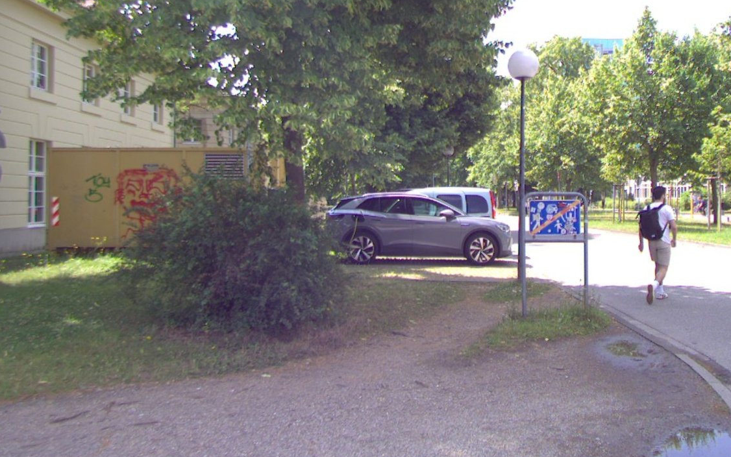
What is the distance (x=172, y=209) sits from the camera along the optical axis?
7405 millimetres

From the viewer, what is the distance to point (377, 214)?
48.7 feet

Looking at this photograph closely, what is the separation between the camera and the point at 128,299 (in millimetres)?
8806

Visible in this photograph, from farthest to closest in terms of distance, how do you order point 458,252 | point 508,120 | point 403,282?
1. point 508,120
2. point 458,252
3. point 403,282

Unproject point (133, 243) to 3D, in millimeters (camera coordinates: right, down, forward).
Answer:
(-2420, 134, 7083)

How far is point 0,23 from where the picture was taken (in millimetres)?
19966

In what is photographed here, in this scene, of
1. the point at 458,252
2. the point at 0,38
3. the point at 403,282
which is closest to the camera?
the point at 403,282

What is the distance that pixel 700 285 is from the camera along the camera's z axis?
10576mm

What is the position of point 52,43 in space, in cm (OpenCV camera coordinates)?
(-1061, -613, 2274)

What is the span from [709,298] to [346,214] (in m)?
7.96

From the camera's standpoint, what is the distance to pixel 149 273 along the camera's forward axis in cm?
732

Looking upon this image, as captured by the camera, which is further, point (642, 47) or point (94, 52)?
point (642, 47)

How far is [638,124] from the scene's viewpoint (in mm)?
23772

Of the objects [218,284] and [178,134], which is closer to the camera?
[178,134]

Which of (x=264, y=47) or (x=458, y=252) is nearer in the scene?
(x=264, y=47)

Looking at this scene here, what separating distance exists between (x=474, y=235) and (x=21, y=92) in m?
15.3

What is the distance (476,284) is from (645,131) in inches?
705

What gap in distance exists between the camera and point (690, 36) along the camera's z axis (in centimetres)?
2370

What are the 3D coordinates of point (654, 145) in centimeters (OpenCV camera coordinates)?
(1207, -329, 2569)

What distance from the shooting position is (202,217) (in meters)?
6.30

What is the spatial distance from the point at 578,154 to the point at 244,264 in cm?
3388

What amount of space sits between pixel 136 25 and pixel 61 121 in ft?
63.3

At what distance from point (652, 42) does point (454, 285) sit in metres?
18.5
